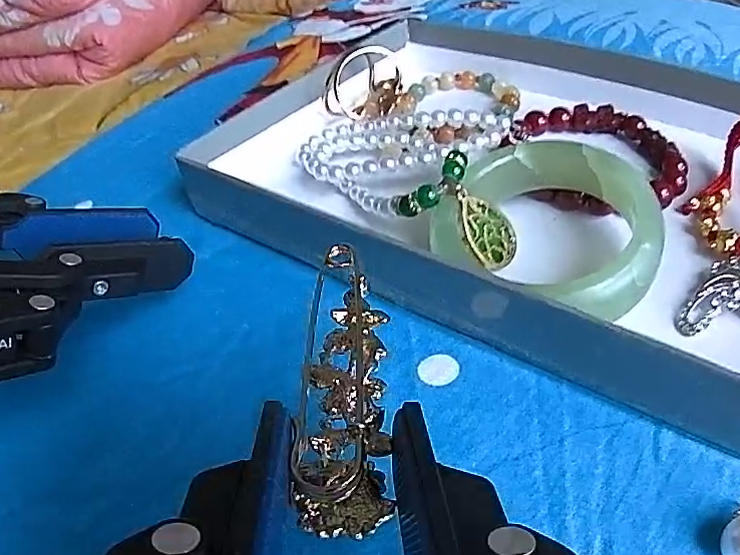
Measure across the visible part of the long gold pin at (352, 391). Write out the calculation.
Actual size: about 1.9 cm
Opposite edges: (301, 393), (385, 390)
Size in pixels = sqrt((385 - 301)^2 + (393 - 390)^2) = 84 px
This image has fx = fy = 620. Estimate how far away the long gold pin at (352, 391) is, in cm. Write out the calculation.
Depth = focal length * actual size / size in pixels = 620 * 1.9 / 84 = 14.0 cm
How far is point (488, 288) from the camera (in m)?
0.166
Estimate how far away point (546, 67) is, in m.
0.292
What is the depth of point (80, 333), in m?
0.228
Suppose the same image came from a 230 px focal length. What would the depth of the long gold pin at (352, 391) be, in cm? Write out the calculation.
Depth = focal length * actual size / size in pixels = 230 * 1.9 / 84 = 5.2 cm
